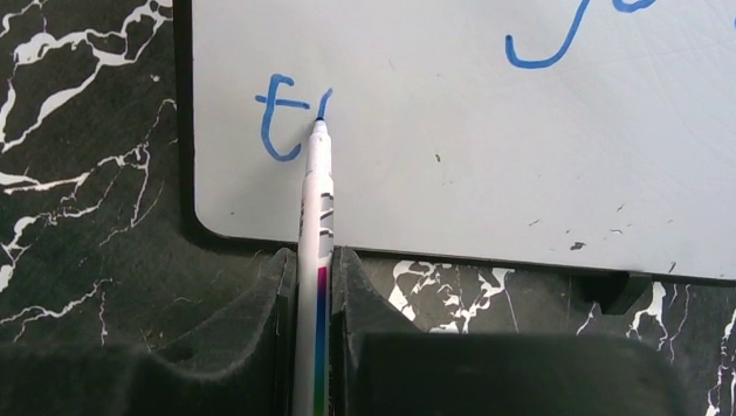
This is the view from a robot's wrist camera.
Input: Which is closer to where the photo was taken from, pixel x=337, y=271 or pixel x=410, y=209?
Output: pixel x=337, y=271
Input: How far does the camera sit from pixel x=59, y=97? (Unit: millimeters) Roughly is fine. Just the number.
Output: 234
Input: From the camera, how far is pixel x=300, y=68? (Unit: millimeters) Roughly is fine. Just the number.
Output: 171
